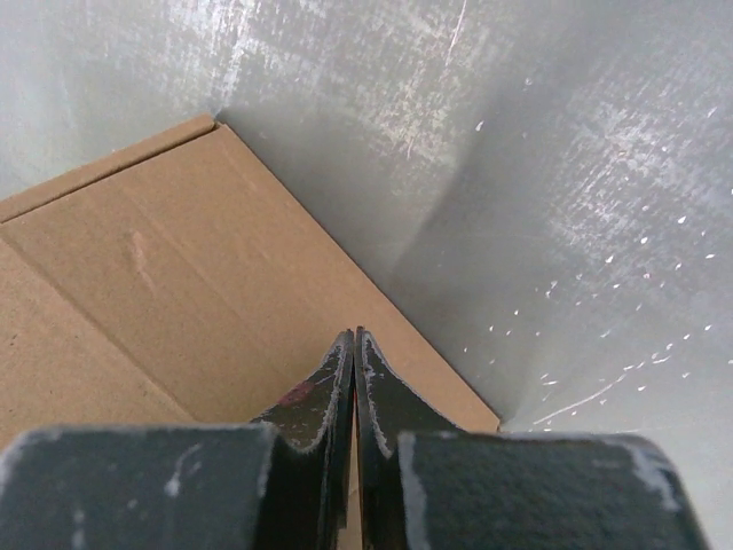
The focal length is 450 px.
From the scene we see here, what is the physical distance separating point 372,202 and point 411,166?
2.1cm

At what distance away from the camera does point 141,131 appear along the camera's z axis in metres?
0.184

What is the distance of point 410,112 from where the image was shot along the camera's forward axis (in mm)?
149

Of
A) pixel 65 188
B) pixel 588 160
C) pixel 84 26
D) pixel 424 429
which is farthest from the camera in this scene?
pixel 84 26

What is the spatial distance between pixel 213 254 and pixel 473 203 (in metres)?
0.089

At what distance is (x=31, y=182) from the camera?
0.720 ft

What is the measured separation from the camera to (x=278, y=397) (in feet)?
0.430

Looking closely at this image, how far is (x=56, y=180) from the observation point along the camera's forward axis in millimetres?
118

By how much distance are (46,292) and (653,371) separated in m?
0.199

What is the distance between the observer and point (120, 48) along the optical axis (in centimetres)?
16.8

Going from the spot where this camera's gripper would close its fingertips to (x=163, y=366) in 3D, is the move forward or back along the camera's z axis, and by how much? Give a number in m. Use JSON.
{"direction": "back", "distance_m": 0.034}

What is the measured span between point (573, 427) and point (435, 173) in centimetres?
12.8

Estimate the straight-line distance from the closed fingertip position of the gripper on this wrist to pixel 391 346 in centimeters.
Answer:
2.9

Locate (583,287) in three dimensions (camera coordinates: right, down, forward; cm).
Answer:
(7.8, 0.3, 16.1)

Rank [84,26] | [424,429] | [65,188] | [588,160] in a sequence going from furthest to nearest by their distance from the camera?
1. [84,26]
2. [588,160]
3. [65,188]
4. [424,429]

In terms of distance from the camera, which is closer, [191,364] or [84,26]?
[191,364]

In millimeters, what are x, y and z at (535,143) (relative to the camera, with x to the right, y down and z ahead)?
(54, -43, 142)

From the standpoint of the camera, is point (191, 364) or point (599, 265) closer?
point (191, 364)

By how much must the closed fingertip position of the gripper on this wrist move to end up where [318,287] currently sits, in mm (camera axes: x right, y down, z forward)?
(-13, -17, 13)

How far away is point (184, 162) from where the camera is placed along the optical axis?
0.147 m

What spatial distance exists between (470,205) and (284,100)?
0.076 m

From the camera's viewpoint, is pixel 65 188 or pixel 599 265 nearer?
pixel 65 188

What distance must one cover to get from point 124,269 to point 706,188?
17.0 cm

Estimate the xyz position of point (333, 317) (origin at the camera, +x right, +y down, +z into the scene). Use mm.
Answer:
(-12, 14, 160)

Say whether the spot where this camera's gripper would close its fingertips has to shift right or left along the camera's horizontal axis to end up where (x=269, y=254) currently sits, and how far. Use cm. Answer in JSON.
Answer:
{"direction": "left", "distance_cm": 2.9}

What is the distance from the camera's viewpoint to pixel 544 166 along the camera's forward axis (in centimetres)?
14.4

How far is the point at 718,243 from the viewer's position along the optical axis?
14.0cm
